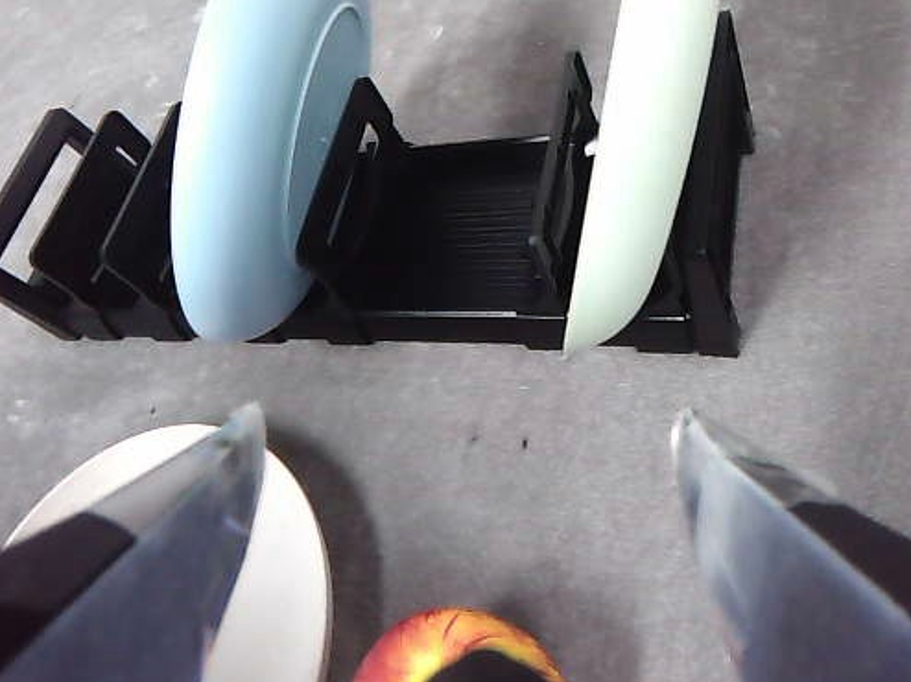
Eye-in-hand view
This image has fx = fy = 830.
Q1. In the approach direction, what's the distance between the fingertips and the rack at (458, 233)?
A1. 29.2 centimeters.

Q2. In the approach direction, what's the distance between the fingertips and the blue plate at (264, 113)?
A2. 17.6 centimeters.

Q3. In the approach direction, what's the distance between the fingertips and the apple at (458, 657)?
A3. 8.5 centimeters.

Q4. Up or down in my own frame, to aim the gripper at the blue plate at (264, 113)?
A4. Up.

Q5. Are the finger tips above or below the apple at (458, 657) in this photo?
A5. Above.

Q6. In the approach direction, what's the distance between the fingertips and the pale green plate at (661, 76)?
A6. 10.9 centimeters.

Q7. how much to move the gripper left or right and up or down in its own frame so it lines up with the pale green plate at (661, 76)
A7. Right: 5.0 centimeters, up: 4.2 centimeters.

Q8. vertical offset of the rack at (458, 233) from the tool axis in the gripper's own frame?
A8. Down: 6.2 centimeters.

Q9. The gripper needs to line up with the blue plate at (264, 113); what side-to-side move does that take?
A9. Left: 7.2 centimeters.

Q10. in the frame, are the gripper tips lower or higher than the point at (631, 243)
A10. Lower.

